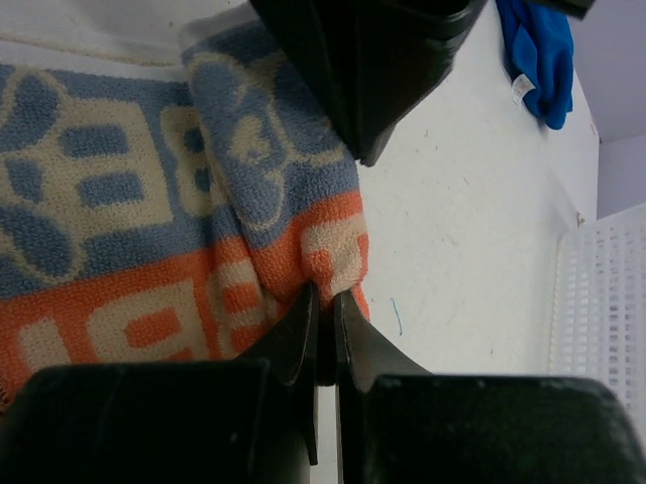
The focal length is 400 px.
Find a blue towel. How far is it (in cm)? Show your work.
Position in the image: (537, 34)
Edge pixels: (508, 68), (572, 56)
Span in the image = √((572 - 508)² + (68 - 56)²) = 65 px
True span ≈ 6.5 cm
Depth = focal length · true span / span in the image = 400 · 6.5 / 65 = 40.0 cm
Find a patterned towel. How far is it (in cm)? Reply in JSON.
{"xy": [172, 209], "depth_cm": 14.3}
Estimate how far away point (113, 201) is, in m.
0.13
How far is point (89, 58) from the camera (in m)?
0.13
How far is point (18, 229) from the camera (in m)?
0.11
